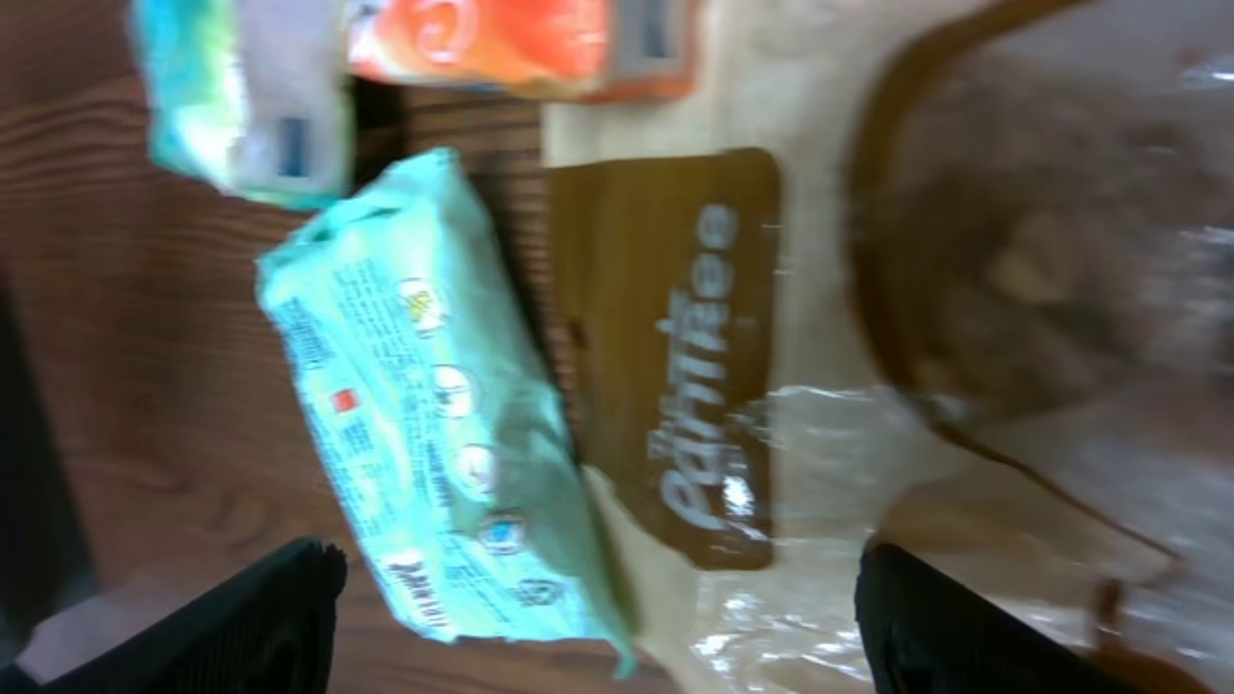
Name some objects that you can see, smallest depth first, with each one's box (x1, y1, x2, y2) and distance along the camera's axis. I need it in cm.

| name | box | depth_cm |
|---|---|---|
| orange box | [349, 0, 702, 102] | 8.7 |
| beige snack bag | [546, 0, 1172, 694] | 9.8 |
| light blue tissue packet | [131, 0, 355, 208] | 12.4 |
| green and white packet | [258, 150, 632, 671] | 14.4 |

